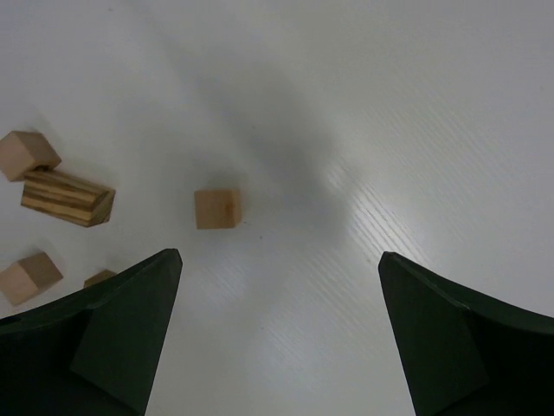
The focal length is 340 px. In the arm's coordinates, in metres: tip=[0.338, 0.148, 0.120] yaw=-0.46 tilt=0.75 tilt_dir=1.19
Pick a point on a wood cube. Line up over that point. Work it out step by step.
Wood cube: pixel (216, 205)
Spot straight below the gripper: (290, 220)
Error right in the image ≈ -0.055 m
Error up in the image ≈ 0.015 m
Image right, in the arm's axes = (cos(yaw), sin(yaw)) = (cos(-0.46), sin(-0.46)) = (0.896, -0.444)
Image up, in the arm's axes = (-sin(yaw), cos(yaw)) = (0.444, 0.896)
Move = error right × image right + error up × image up = -0.055 × (0.896, -0.444) + 0.015 × (0.444, 0.896) = (-0.043, 0.038) m
New position = tip + move = (0.338, 0.148) + (-0.043, 0.038) = (0.295, 0.186) m
Distance to move = √((-0.043)² + 0.038²) = 0.057 m
Lined up already (within 0.02 m)? 0.057 ≥ 0.02, so no
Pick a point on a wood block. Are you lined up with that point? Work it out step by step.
Wood block: pixel (70, 198)
Spot straight below the gripper: (290, 220)
Error right in the image ≈ -0.172 m
Error up in the image ≈ 0.021 m
Image right, in the arm's axes = (cos(yaw), sin(yaw)) = (cos(-0.46), sin(-0.46)) = (0.896, -0.444)
Image up, in the arm's axes = (-sin(yaw), cos(yaw)) = (0.444, 0.896)
Move = error right × image right + error up × image up = -0.172 × (0.896, -0.444) + 0.021 × (0.444, 0.896) = (-0.145, 0.095) m
New position = tip + move = (0.338, 0.148) + (-0.145, 0.095) = (0.193, 0.243) m
Distance to move = √((-0.145)² + 0.095²) = 0.173 m
Lined up (within 0.02 m)? 0.173 ≥ 0.02, so no
